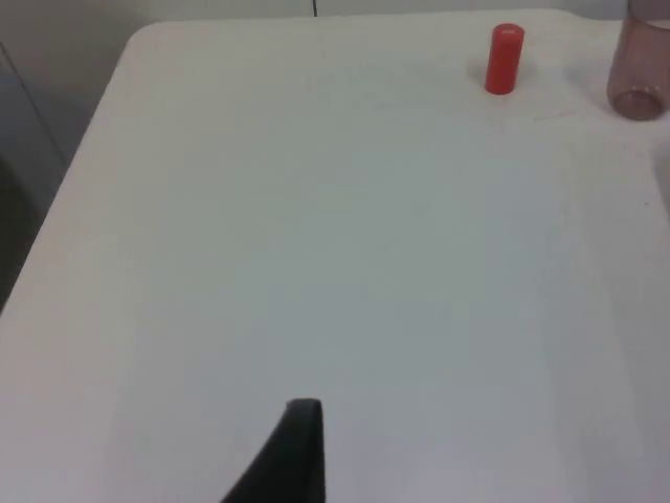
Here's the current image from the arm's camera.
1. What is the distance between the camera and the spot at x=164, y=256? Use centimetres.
52.1
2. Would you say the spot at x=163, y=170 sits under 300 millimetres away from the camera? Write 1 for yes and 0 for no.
0
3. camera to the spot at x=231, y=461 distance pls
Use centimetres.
40.5
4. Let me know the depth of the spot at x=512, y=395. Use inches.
16.7
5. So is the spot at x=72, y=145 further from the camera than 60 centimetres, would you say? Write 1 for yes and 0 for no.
1
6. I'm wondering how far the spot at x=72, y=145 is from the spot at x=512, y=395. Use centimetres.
74.9
